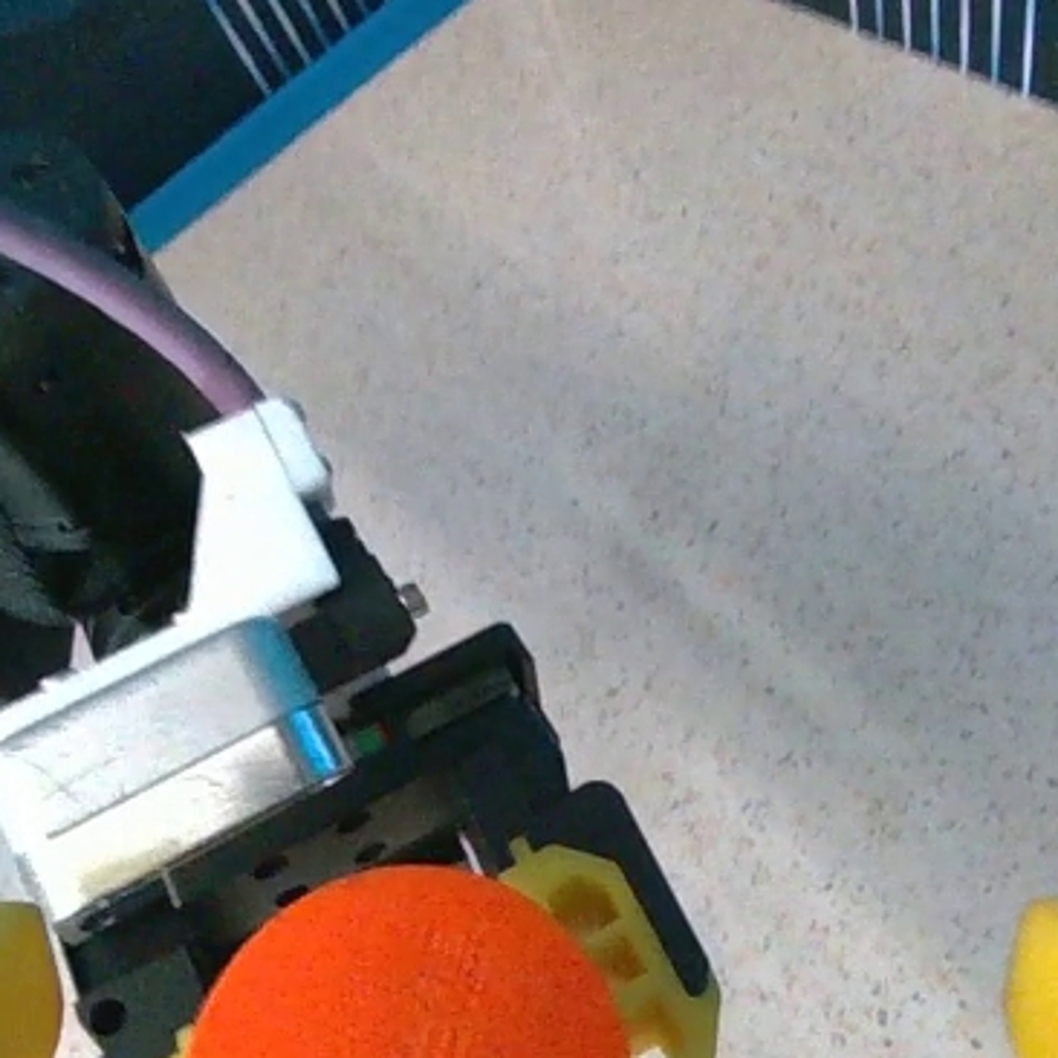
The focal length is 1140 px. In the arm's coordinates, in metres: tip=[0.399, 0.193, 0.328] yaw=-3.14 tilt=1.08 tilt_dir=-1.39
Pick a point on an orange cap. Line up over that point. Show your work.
Orange cap: at (409, 1053)
Spot straight below the gripper: (626, 1032)
Error right in the picture ≈ -0.021 m
Error up in the picture ≈ -0.002 m
Picture right, in the arm's axes = (cos(yaw), sin(yaw)) = (cos(-3.14), sin(-3.14)) = (-1.000, -0.002)
Picture up, in the arm's axes = (-sin(yaw), cos(yaw)) = (0.002, -1.000)
Move = error right × picture right + error up × picture up = -0.021 × (-1.000, -0.002) + (-0.002) × (0.002, -1.000) = (0.021, 0.002) m
Goal = tip + move = (0.399, 0.193) + (0.021, 0.002) = (0.420, 0.195) m
Distance to move = √(0.021² + 0.002²) = 0.021 m
Lined up already (within 0.02 m)? 0.021 ≥ 0.02, so no
